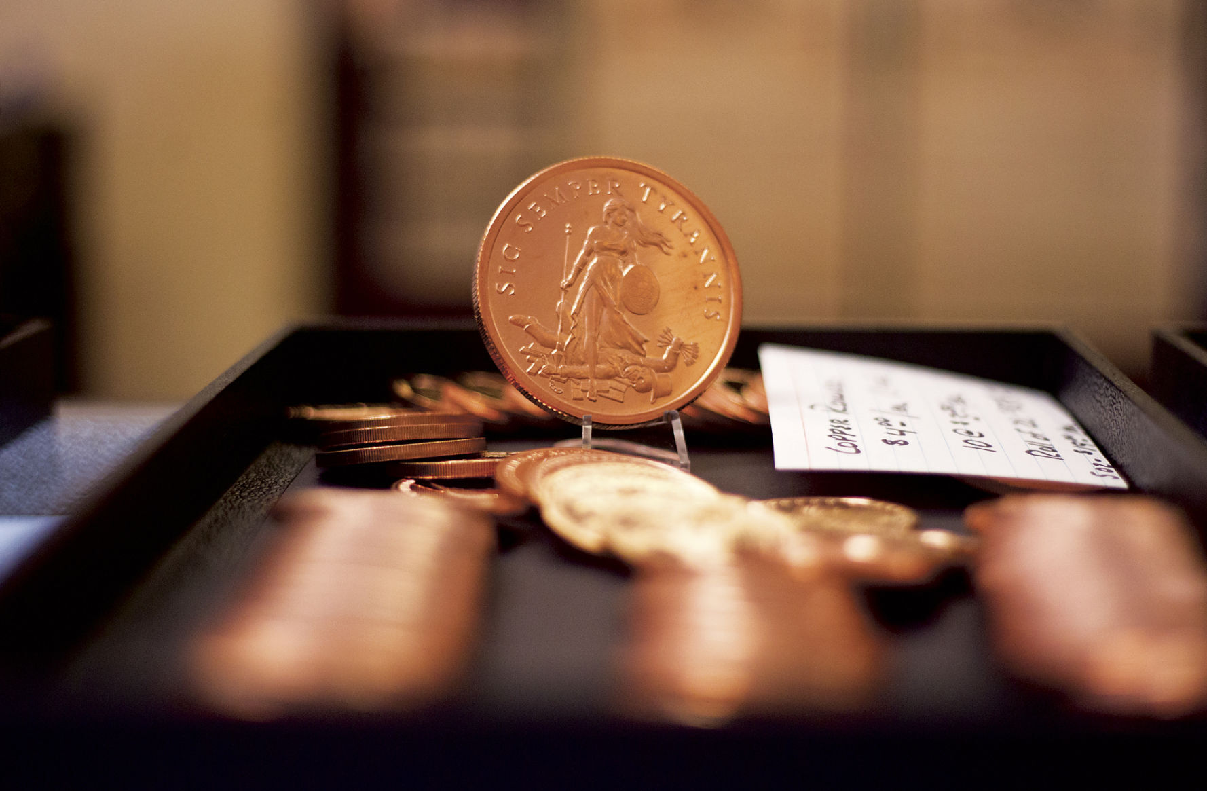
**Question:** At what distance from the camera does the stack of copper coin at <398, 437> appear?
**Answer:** 198 millimetres

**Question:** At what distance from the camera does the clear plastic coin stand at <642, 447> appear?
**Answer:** 209 millimetres

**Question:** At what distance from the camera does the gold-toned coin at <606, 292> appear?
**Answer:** 200 millimetres

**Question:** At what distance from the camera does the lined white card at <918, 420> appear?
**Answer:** 207 millimetres

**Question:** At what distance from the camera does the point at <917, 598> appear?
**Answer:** 156 millimetres

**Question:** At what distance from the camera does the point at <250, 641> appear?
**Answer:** 138 millimetres

